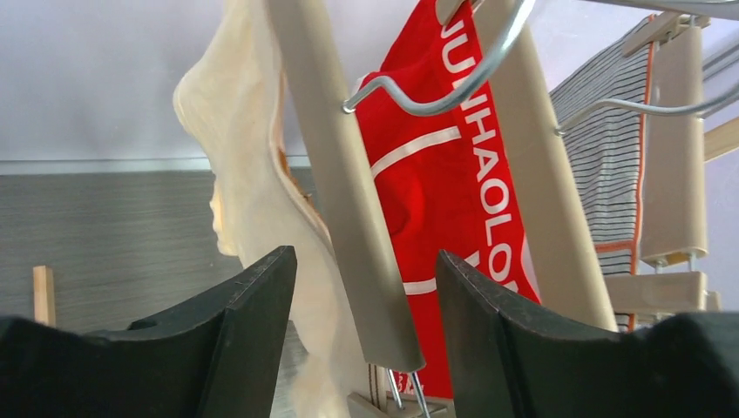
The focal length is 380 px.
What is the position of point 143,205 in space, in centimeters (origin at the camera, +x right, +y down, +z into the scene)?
(-33.5, -0.8, 55.5)

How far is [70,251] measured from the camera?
19.67 inches

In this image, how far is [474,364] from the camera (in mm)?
93

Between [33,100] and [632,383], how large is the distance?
0.609m

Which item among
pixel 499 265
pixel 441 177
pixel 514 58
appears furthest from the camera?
pixel 441 177

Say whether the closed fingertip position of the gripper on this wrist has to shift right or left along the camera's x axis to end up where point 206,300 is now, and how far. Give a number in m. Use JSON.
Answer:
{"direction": "left", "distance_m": 0.036}

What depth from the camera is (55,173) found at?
530mm

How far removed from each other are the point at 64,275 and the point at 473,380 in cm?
58.0

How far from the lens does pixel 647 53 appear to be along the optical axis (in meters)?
0.300

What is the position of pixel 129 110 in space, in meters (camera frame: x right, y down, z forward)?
(-0.317, -0.134, 0.494)

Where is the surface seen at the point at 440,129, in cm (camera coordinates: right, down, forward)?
(5.2, -5.9, 27.2)

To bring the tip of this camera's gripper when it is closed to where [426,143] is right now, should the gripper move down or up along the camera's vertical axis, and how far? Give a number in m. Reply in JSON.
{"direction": "up", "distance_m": 0.069}

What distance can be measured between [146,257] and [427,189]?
1.451 feet

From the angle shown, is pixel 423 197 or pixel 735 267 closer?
pixel 423 197

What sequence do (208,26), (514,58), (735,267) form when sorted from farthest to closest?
(735,267) > (208,26) > (514,58)

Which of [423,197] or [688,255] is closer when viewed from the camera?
[688,255]

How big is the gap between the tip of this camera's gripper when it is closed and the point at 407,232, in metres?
0.150

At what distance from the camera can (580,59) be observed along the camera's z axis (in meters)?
0.601

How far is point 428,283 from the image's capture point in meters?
0.280

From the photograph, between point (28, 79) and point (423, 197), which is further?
point (28, 79)

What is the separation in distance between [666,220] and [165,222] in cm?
58.5

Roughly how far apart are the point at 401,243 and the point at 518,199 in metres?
0.126

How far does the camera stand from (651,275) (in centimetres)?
20.0

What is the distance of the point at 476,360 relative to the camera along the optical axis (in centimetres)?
9.1

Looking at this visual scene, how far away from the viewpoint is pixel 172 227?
55.7 cm

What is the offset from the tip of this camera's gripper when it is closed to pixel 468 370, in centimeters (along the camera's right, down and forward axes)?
(2.9, 2.4, -5.1)

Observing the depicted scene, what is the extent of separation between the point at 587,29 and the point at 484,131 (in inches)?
17.18
